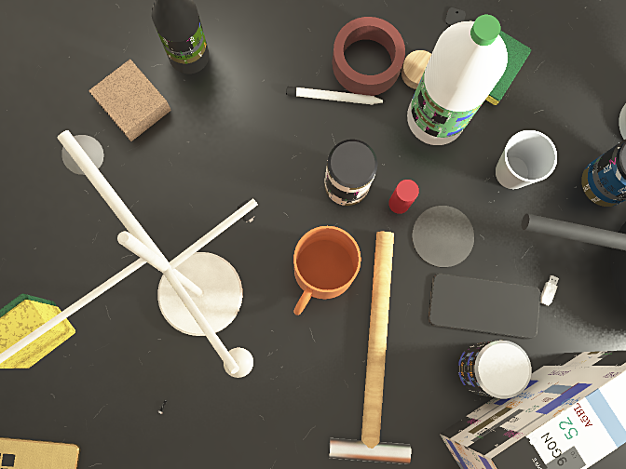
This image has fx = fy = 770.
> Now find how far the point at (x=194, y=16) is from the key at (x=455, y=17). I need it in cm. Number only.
40.7
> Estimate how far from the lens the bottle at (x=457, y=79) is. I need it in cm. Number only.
90.2
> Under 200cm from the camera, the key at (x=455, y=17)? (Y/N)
Y.
